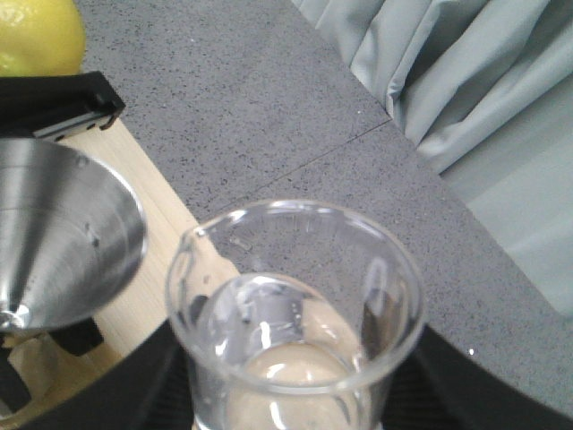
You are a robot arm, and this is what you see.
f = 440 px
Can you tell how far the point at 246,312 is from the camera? 12.0 centimetres
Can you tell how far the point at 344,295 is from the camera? 10.9 centimetres
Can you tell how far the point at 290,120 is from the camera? 41.5 centimetres
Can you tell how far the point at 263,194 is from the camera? 34.5 centimetres
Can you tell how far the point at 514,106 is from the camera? 43.2 centimetres
